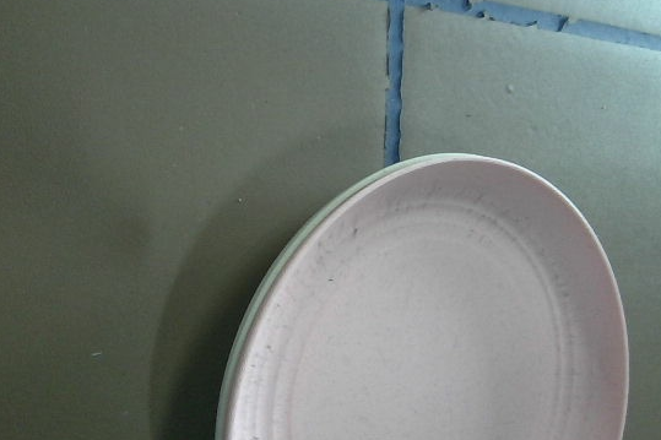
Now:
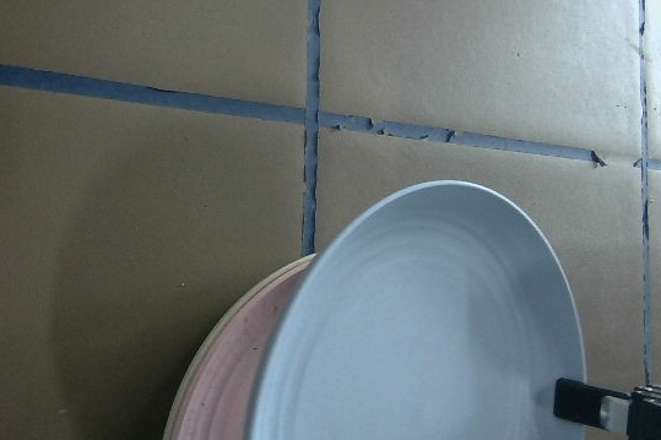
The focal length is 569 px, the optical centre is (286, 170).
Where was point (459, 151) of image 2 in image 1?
[573, 43]
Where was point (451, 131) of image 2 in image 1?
[564, 18]
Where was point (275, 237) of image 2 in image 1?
[352, 143]
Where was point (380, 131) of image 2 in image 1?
[480, 14]
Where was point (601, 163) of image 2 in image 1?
out of view
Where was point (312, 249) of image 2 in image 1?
[396, 159]
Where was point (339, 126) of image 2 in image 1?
[429, 5]
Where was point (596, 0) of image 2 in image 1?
out of view
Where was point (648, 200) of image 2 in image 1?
out of view
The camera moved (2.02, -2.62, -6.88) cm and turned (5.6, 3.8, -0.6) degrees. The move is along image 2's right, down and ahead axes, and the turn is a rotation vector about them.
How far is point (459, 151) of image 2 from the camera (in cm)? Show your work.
Same point in image 1: (573, 43)
Lens distortion: small
Without the rotation = (573, 43) rotated by (-5.6, -3.8, 0.6) degrees = (524, 106)
Disparity in x = 524 − 459 = 65 px
Pixels from centre = 524 − 286 = 238 px
Depth = (focal length × move right − pixels from centre × move ahead) / disparity = (569 × 2.02 − 238 × (-6.88)) / 65 = (1149.38 − (-1637.44)) / 65 = 2786.82 / 65 = 42.9 cm
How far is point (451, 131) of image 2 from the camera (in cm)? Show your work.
Same point in image 1: (564, 18)
Lens distortion: small
Without the rotation = (564, 18) rotated by (-5.6, -3.8, 0.6) degrees = (515, 82)
Disparity in x = 515 − 451 = 64 px
Pixels from centre = 515 − 286 = 229 px
Depth = (focal length × move right − pixels from centre × move ahead) / disparity = (569 × 2.02 − 229 × (-6.88)) / 64 = (1149.38 − (-1575.52)) / 64 = 2724.9 / 64 = 42.6 cm
